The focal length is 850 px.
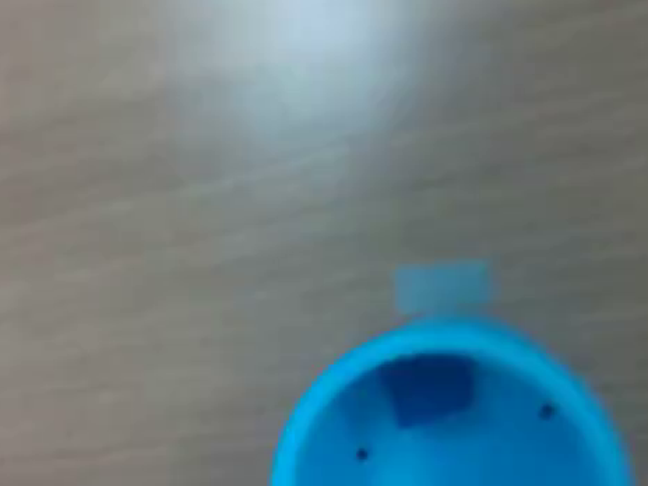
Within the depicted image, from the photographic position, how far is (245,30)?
1.014 feet

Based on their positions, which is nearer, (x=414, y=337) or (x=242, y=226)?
(x=414, y=337)

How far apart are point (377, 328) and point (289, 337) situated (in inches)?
1.31

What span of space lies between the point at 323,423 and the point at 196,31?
14.8 cm

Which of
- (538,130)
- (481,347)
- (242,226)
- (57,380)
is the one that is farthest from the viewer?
(57,380)

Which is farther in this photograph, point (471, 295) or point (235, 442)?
point (235, 442)

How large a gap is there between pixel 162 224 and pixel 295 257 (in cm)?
5.2

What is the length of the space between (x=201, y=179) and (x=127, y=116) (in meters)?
0.036

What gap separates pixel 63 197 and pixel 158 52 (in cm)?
6.6

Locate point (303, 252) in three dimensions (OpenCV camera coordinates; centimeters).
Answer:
(-0.7, 0.3, 31.4)

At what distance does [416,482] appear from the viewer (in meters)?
0.310

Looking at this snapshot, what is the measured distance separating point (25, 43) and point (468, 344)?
20.5cm

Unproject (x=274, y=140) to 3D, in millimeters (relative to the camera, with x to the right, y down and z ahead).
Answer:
(-18, -37, 311)

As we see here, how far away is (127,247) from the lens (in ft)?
1.071

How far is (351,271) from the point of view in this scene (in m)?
0.311

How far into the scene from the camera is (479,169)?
29.9 centimetres

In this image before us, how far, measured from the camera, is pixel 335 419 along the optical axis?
28.8cm

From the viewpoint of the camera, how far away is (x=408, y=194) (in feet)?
0.998

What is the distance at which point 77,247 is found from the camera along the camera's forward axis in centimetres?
33.0

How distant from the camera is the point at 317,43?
12.00 inches

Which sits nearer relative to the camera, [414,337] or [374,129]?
[414,337]

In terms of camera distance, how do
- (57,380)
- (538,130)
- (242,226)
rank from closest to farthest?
1. (538,130)
2. (242,226)
3. (57,380)

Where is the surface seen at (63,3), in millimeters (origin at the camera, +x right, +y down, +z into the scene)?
(-96, -89, 321)
